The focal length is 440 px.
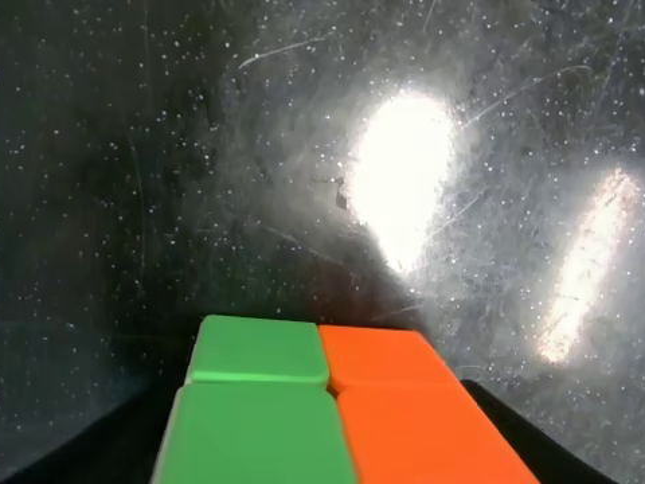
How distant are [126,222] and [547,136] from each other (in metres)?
0.096

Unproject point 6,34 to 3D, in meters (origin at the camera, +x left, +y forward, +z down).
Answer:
(0.057, 0.079, -0.037)

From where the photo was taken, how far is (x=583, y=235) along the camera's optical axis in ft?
0.365

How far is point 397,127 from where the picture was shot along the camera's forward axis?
0.315 ft

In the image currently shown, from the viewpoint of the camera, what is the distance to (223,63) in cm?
8.7

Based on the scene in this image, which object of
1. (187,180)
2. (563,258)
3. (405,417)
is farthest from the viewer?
(563,258)

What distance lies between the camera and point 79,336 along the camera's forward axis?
0.094 metres

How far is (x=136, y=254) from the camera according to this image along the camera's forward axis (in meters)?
0.092

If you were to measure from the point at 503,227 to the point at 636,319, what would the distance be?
52mm

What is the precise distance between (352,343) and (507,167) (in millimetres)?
55

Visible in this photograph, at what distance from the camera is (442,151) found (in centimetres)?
9.9

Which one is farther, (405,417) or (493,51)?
(493,51)

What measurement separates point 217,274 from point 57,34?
2.14 inches

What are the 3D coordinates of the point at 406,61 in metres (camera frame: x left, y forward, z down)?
(-0.018, 0.093, -0.038)

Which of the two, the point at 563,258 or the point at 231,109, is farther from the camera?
the point at 563,258

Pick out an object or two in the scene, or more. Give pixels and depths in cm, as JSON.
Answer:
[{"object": "cube", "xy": [344, 401], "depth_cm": 7.2}, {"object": "desk", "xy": [98, 160], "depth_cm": 8.7}]

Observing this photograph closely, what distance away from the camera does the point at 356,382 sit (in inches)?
3.08

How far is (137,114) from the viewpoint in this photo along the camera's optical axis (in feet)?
0.282
